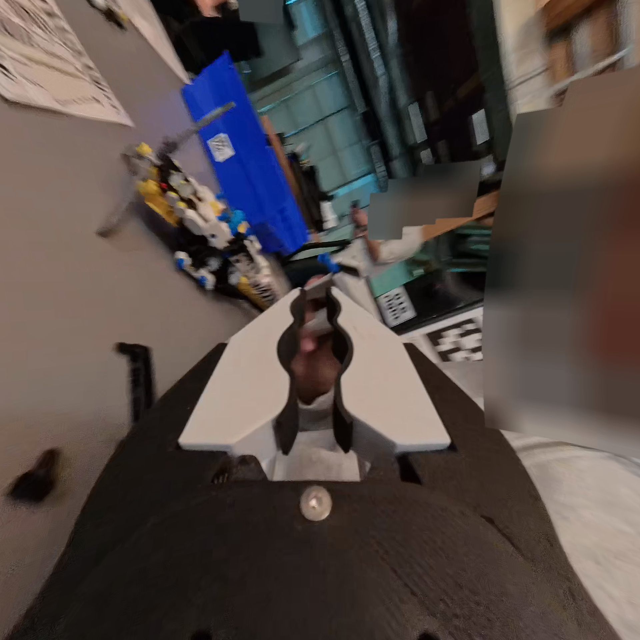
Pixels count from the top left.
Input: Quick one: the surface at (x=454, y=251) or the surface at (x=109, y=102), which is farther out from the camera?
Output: the surface at (x=454, y=251)
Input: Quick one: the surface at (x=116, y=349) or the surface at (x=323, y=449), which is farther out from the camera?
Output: the surface at (x=323, y=449)
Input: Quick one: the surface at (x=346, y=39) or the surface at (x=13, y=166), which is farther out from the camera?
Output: the surface at (x=346, y=39)
